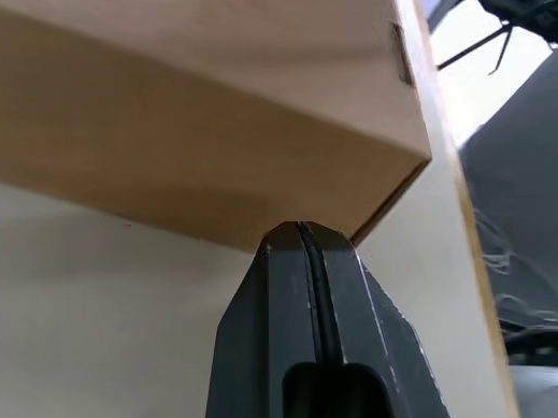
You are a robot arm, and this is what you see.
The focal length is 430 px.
Q: What distance is there between pixel [183, 97] and pixel [45, 221], in centimeters?
A: 5.3 cm
Q: What distance is there between pixel [196, 104] and pixel [298, 209], in centimeters?
A: 3.5 cm
Q: What distance is there between pixel [313, 0] and pixel [261, 187], in centimeters?
A: 5.6 cm
Q: which one closer to camera, pixel [183, 97] or pixel [45, 221]?
A: pixel [183, 97]
Q: Find the depth of pixel [491, 361]. Give it in centimeters.
A: 13.5 cm
